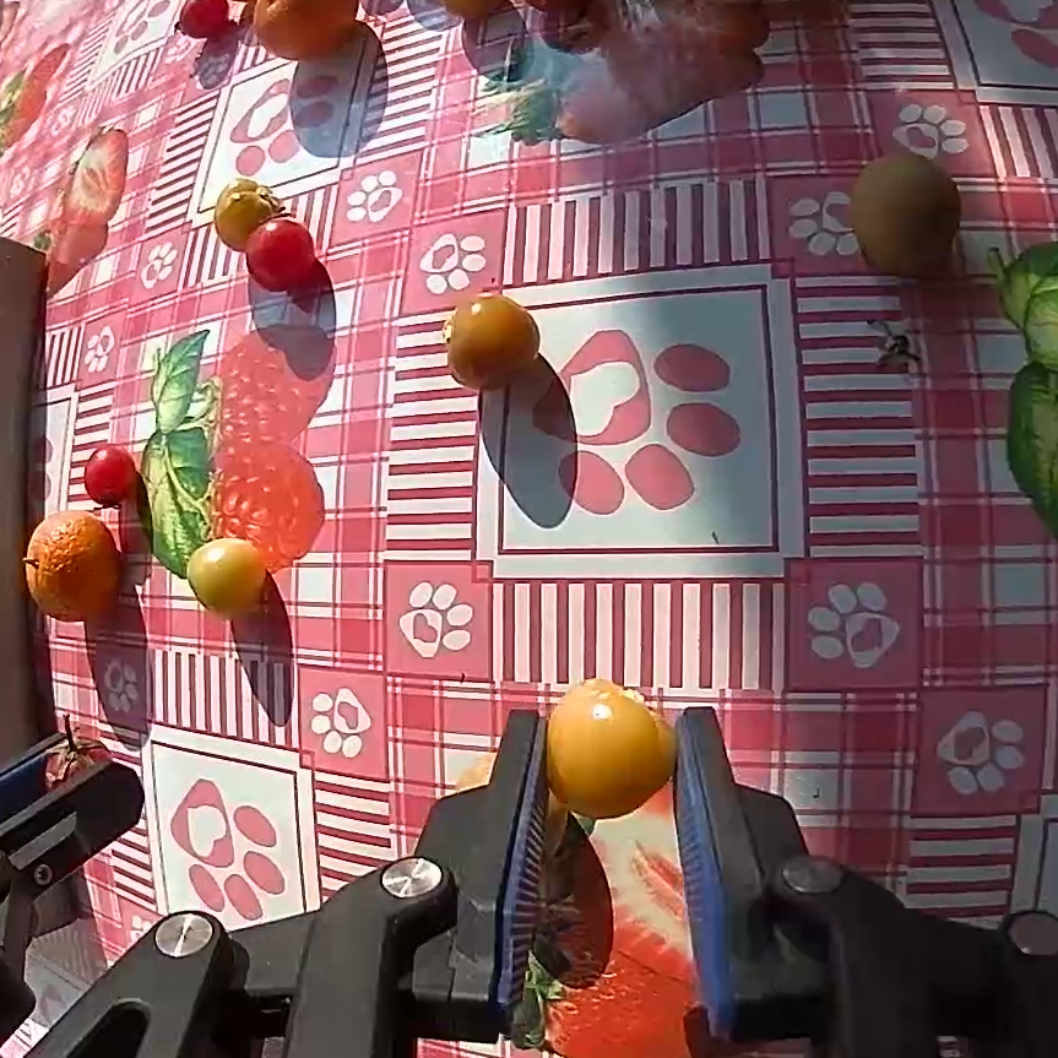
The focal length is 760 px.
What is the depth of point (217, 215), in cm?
19.2
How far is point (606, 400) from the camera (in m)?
0.17
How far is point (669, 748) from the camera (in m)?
0.12
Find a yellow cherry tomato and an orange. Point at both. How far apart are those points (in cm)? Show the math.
Yellow cherry tomato: pixel (613, 749), depth ≈ 11.3 cm
Orange: pixel (69, 555), depth ≈ 19.1 cm
Offset across the image ≈ 16.9 cm
Depth offset = 19.1 − 11.3 = 7.8 cm
Total distance = √(offset across the image² + depth offset²) = √(16.9² + 7.8²) = 18.6 cm
